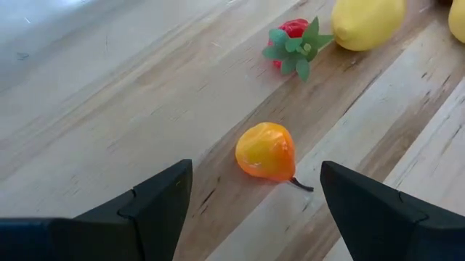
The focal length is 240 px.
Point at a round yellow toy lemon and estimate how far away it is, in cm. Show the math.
Position in the image: (367, 20)
Endpoints: (332, 25), (400, 25)
Size in pixels = 400 - 332 = 68 px
Real size ≈ 4.3 cm
Distance = focal length × real size / size in pixels = 240 × 4.3 / 68 = 15.2 cm
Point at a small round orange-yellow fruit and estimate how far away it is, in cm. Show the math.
Position in the image: (265, 148)
Endpoints: (235, 151), (294, 151)
Size in pixels = 294 - 235 = 59 px
Real size ≈ 3.0 cm
Distance = focal length × real size / size in pixels = 240 × 3.0 / 59 = 12.2 cm
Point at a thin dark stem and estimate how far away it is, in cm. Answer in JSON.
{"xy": [309, 188], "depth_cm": 13.0}
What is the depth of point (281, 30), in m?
0.14
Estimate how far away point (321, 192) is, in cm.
13.0
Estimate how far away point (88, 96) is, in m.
0.14
